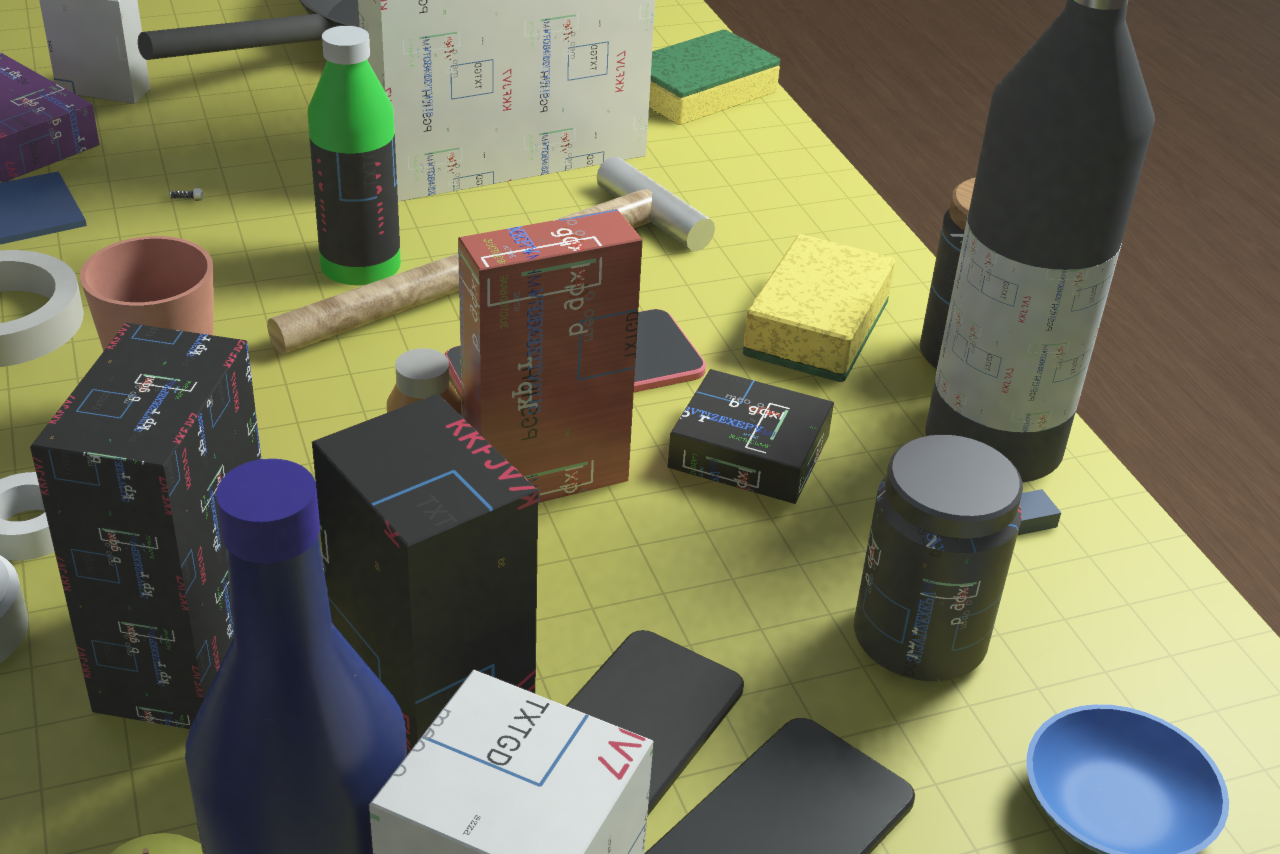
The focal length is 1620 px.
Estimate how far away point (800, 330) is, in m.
1.05
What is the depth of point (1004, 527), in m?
0.80
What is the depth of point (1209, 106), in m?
2.89
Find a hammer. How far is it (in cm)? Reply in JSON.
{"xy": [443, 272], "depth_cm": 110.6}
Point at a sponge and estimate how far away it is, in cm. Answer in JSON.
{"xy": [818, 307], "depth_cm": 107.0}
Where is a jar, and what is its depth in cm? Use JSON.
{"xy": [938, 557], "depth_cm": 79.8}
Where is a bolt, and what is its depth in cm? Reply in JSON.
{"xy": [188, 194], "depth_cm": 120.4}
